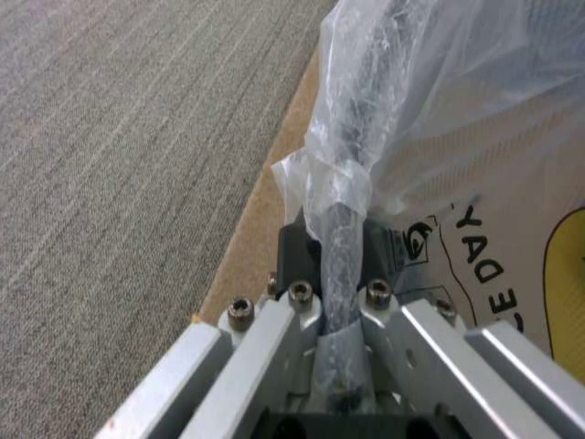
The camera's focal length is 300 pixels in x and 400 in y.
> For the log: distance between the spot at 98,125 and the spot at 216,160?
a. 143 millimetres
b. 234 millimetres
b
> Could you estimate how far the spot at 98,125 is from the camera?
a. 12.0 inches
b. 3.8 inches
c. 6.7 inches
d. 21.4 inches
d
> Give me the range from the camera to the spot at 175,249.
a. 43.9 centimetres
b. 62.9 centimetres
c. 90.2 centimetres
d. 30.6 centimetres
a
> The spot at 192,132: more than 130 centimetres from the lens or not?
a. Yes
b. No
b
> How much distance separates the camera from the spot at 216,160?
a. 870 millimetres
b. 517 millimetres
b
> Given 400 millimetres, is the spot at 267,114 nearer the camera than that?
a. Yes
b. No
b
